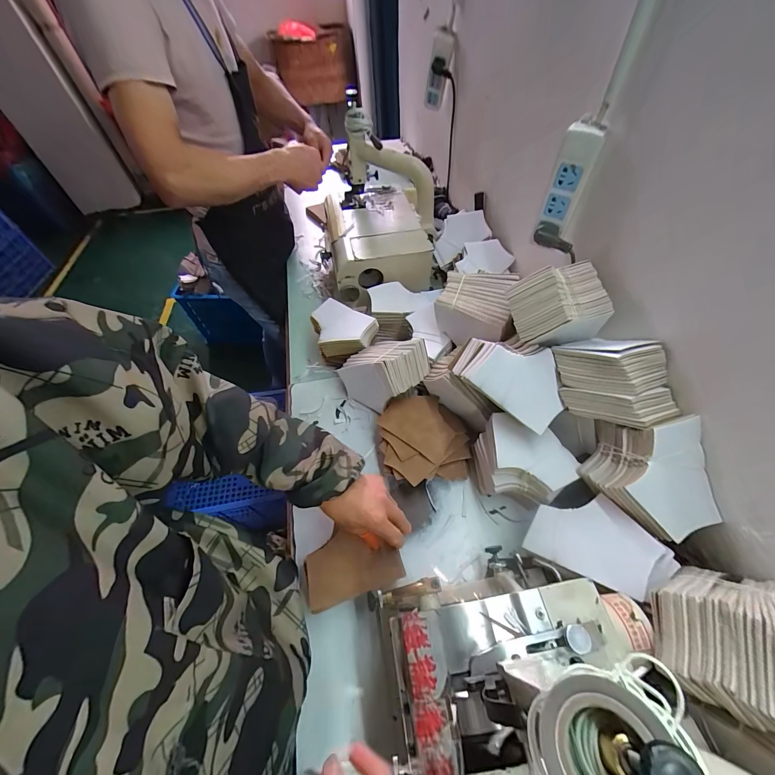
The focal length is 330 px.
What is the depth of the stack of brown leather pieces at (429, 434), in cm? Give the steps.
Edge pixels: (378, 438), (469, 438)
Real size ≈ 16.0 cm
Size in pixels = 469 - 378 = 91 px
Distance from the camera = focal length × real size / size in pixels = 330 × 16.0 / 91 = 58.0 cm
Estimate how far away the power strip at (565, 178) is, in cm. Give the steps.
Edge pixels: (589, 121), (549, 248)
Real size ≈ 20.3 cm
Size in pixels = √((589 - 549)² + (248 - 121)²) = 133 px
Distance from the camera = focal length × real size / size in pixels = 330 × 20.3 / 133 = 50.4 cm
